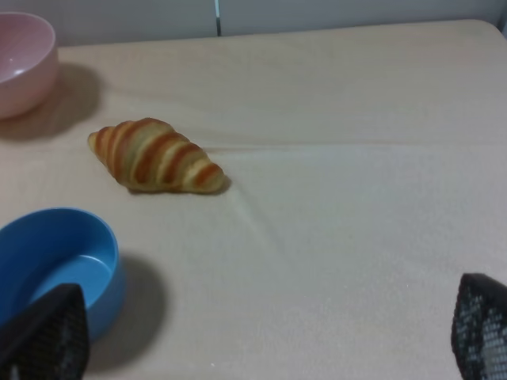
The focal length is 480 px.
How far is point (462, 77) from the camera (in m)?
0.602
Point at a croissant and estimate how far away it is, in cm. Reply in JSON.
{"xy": [156, 157], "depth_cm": 46.7}
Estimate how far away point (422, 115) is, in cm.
56.0
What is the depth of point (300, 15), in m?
0.660
